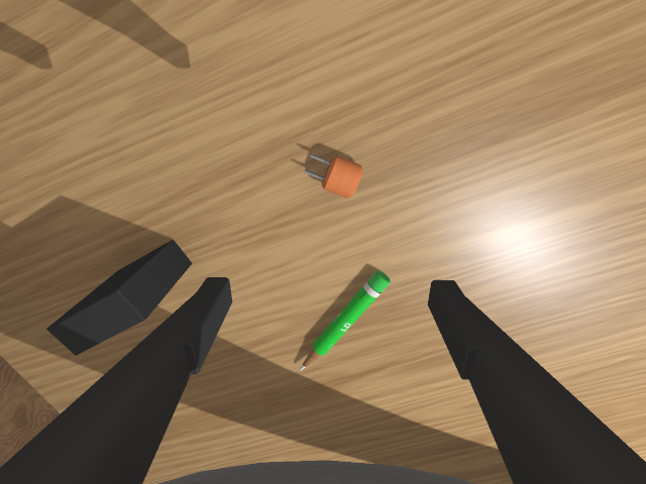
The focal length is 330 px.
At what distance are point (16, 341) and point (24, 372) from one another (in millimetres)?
44

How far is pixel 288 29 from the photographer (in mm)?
223

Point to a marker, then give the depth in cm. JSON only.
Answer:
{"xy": [347, 317], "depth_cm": 30.0}

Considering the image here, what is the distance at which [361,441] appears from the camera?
391 millimetres

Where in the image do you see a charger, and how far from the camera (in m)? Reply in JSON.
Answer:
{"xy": [339, 175], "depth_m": 0.241}

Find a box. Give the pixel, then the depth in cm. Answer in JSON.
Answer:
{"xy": [121, 299], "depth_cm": 21.4}

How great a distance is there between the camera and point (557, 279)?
298mm

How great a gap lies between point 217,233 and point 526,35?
0.899 ft

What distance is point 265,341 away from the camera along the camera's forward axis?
1.090ft

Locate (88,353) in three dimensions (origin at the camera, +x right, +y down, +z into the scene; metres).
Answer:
(-0.247, 0.117, 0.343)

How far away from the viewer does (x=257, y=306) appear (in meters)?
0.315

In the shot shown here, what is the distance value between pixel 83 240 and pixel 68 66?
14.0 cm

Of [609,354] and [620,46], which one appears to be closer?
[620,46]

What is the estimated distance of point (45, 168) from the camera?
26.4 centimetres

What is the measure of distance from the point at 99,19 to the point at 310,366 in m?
0.339

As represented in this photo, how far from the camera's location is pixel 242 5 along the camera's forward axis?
0.218 metres

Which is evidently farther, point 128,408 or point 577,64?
point 577,64

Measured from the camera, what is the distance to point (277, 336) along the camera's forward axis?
1.081ft

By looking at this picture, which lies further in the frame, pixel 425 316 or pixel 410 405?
pixel 410 405

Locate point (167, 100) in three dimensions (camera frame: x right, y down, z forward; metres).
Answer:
(-0.116, -0.105, 0.242)
